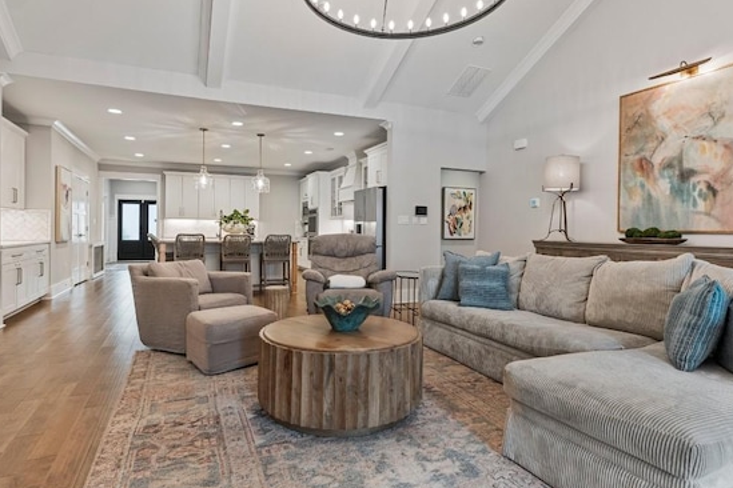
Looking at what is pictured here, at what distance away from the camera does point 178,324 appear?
11.1ft

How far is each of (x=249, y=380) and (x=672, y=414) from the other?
2.33 meters

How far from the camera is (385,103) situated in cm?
574

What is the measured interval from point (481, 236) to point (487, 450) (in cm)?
488

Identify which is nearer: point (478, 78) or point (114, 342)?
point (114, 342)

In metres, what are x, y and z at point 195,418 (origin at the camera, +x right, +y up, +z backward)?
(-0.95, -0.96, -2.28)

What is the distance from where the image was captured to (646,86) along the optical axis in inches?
170

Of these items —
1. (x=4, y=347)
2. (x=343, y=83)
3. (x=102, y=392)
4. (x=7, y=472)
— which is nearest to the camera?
(x=7, y=472)

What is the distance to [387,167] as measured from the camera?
19.7ft

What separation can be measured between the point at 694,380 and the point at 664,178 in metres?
3.07

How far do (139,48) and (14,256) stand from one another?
293cm

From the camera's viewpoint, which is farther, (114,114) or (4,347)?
(114,114)

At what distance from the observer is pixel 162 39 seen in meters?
4.10

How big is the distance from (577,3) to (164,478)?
5802mm

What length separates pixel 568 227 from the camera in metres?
5.19

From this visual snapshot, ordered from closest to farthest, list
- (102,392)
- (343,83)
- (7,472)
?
1. (7,472)
2. (102,392)
3. (343,83)

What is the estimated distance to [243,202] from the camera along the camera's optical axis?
965cm

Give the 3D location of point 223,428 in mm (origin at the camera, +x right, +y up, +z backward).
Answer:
(-755, -971, -2167)

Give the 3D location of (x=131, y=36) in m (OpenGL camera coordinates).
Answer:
(-2.37, 2.10, -4.02)

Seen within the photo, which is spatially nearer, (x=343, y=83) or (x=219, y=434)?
(x=219, y=434)

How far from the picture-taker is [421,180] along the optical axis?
19.8 feet

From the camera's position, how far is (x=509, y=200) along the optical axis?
20.0 feet

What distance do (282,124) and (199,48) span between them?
1.86 m
